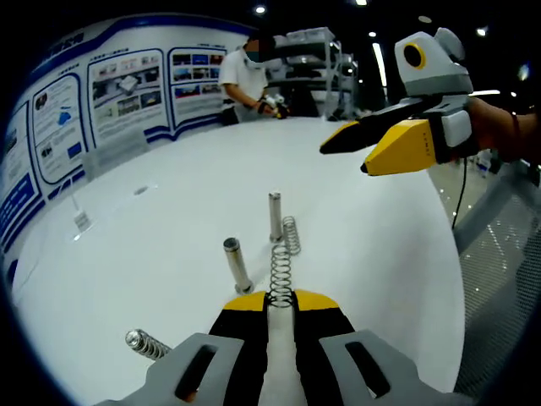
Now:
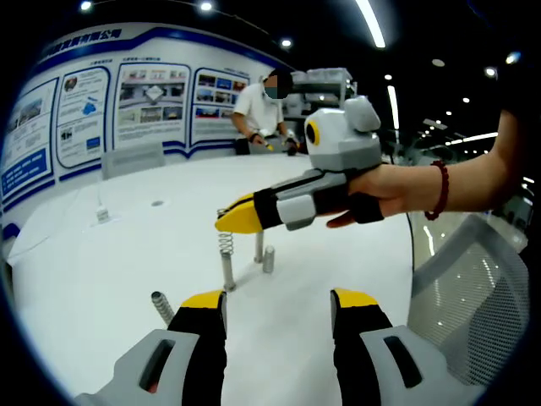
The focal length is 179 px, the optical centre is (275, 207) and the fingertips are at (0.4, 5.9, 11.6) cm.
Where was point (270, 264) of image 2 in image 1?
[294, 239]
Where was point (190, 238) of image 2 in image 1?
[182, 225]
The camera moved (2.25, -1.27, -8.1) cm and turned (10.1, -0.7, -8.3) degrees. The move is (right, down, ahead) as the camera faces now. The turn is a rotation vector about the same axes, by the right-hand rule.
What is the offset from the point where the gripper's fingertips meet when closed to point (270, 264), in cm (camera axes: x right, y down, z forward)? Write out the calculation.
Same point in image 1: (294, 239)
Lens distortion: small
Without the rotation = (294, 239) rotated by (-10.1, 0.7, 8.3) degrees = (290, 276)
Disparity in x = 290 - 270 = 20 px
Pixels from centre = 290 - 275 = 15 px
Depth = (focal length × move right - pixels from centre × move ahead) / disparity = (179 × 2.25 - 15 × (-8.1)) / 20 = (402.75 - (-121.5)) / 20 = 524.25 / 20 = 26.2 cm
Right of the camera ≈ -0.6 cm
Down from the camera ≈ 8.6 cm
Offset = (right, down, depth) - fingertips = (-0.6, 8.6, 26.2) - (0.4, 5.9, 11.6) = (-1.0, 2.7, 14.6) cm
Would closing now pinch that exact spot? no
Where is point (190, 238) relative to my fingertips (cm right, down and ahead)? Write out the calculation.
Same point in image 1: (182, 225)
Lens distortion: small
Without the rotation = (182, 225) rotated by (-10.1, 0.7, 8.3) degrees = (178, 243)
Disparity in x = 178 - 190 = -12 px
Pixels from centre = 178 - 275 = -97 px
Depth = (focal length × move right - pixels from centre × move ahead) / disparity = (179 × 2.25 - (-97) × (-8.1)) / (-12) = (402.75 - 785.7) / (-12) = -382.95 / (-12) = 31.9 cm
Right of the camera ≈ -16.5 cm
Down from the camera ≈ 6.2 cm
Offset = (right, down, depth) - fingertips = (-16.5, 6.2, 31.9) - (0.4, 5.9, 11.6) = (-16.9, 0.3, 20.3) cm
Would closing now pinch that exact spot? no
